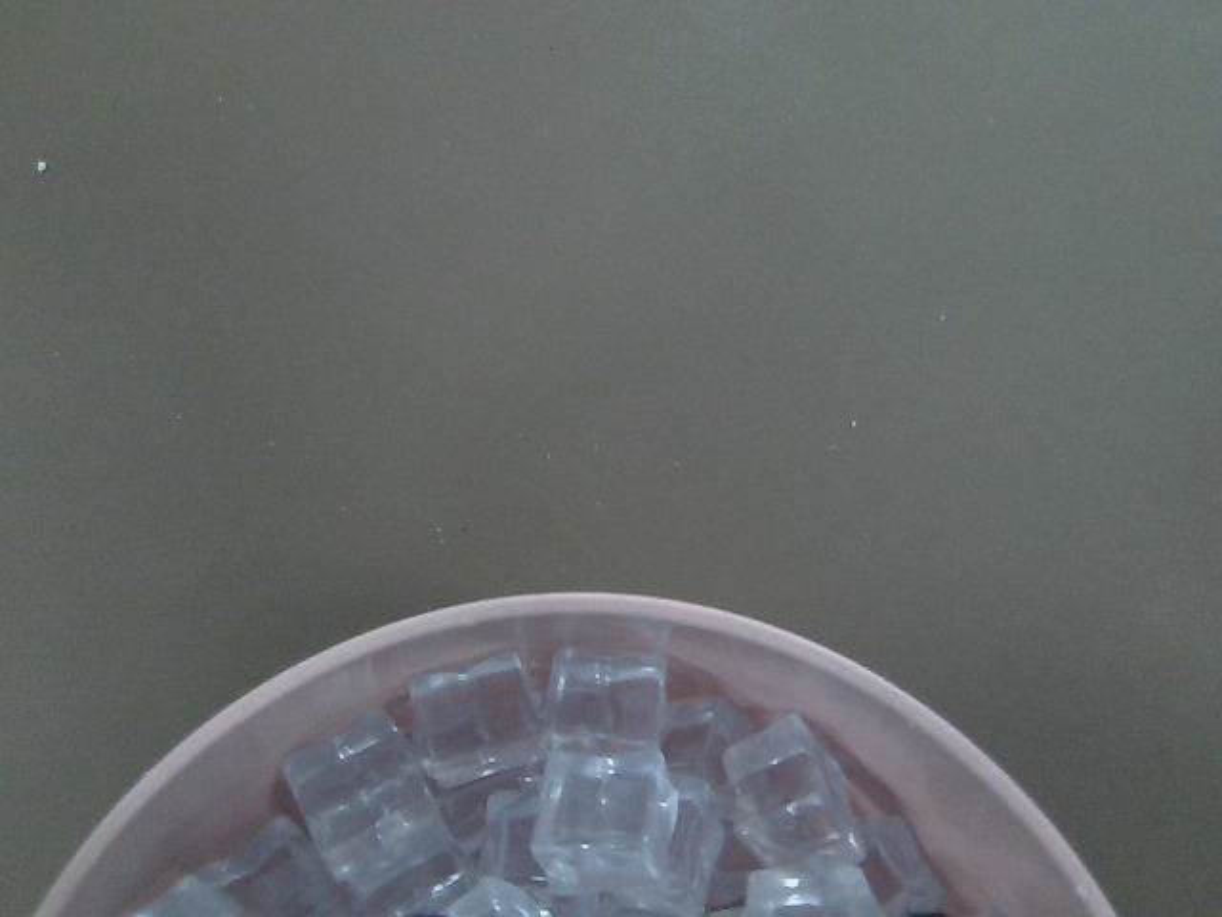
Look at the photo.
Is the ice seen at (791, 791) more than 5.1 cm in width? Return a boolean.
false
